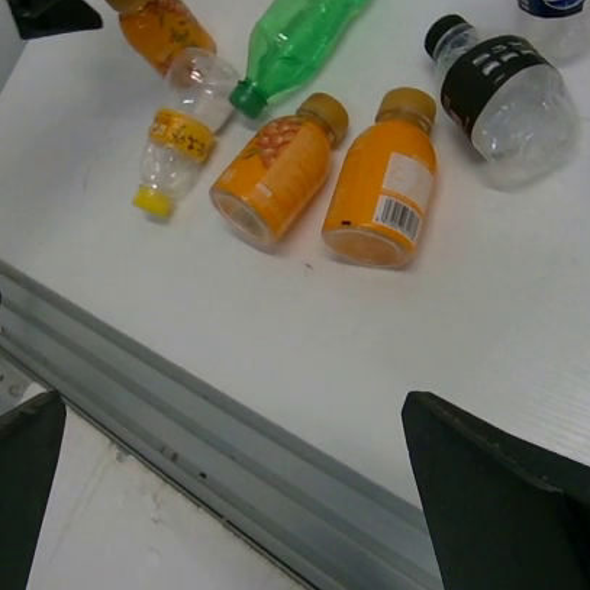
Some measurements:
Q1. From the camera, how far is the half-hidden orange bottle at (379, 209)?
A. 0.70 m
B. 0.18 m
C. 1.39 m
D. 0.35 m
A1. D

Q2. Where does the yellow cap at (323, 107) sit, left or right, with respect to the gripper?
A. left
B. right
A2. B

Q3. Along the tool's pointing axis, how far past the tip is the yellow cap at (323, 107)?
A. 0.58 m
B. 0.32 m
A3. B

